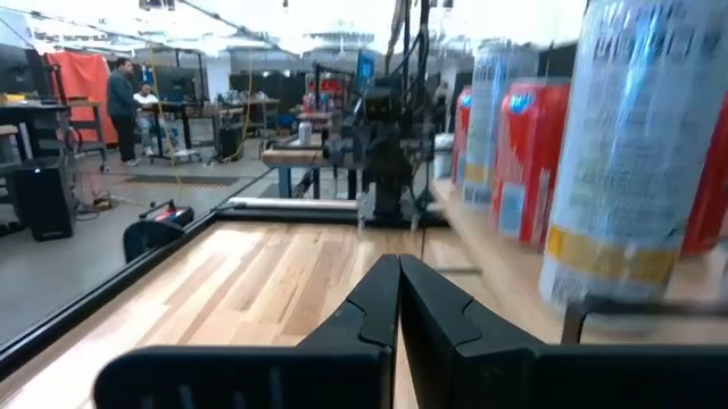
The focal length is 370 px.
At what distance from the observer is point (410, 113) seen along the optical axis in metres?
0.618

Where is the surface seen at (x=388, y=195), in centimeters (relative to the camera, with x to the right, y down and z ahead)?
(4.5, -2.4, 75.7)

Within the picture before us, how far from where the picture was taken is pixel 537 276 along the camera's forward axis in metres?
0.236

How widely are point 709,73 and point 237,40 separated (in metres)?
5.318

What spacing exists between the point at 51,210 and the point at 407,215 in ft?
10.922

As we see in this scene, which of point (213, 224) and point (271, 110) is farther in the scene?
point (271, 110)

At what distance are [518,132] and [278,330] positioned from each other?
1.082ft

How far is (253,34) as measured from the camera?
15.225 feet

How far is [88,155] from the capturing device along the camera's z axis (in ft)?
17.391

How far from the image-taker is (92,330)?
1.362ft

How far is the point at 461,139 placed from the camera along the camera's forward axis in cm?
44.4

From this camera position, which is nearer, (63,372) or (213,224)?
(63,372)

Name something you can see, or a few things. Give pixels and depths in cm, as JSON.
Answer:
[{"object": "silver can", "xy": [636, 148], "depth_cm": 15.3}]

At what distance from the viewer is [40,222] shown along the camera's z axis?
2869 mm

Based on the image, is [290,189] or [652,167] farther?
[290,189]

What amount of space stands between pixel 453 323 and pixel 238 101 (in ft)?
17.624

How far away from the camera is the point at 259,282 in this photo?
53.2cm

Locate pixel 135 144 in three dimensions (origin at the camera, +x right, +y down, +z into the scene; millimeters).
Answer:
(-3256, -887, 5163)
